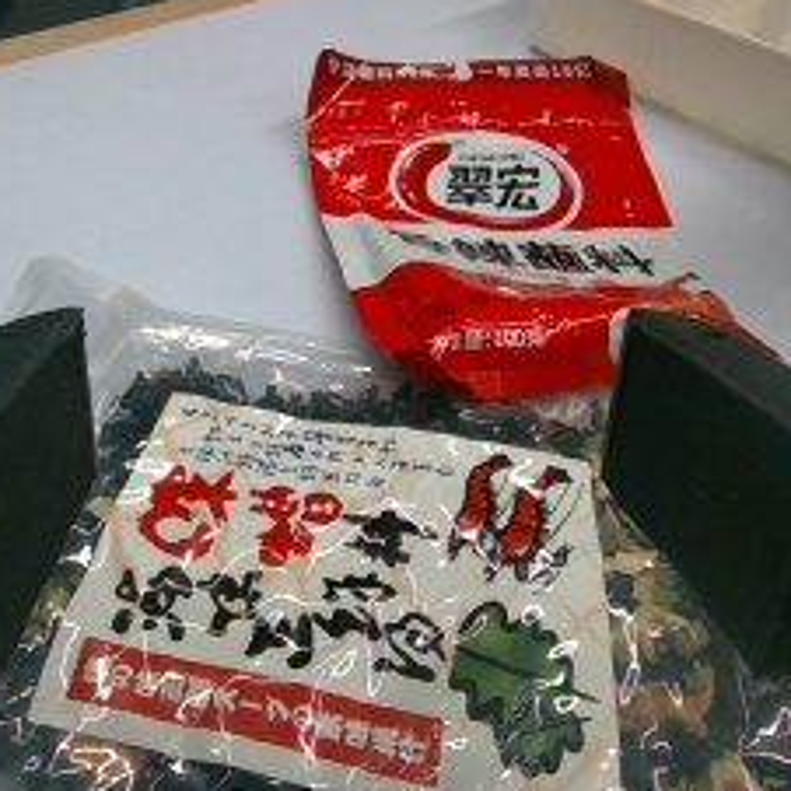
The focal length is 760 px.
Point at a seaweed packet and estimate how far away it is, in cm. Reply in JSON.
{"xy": [488, 194], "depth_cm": 33.7}
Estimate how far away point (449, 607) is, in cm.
17.3
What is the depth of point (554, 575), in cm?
18.0
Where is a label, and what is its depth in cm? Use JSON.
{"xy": [334, 631], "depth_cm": 16.9}
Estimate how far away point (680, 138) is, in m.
0.397
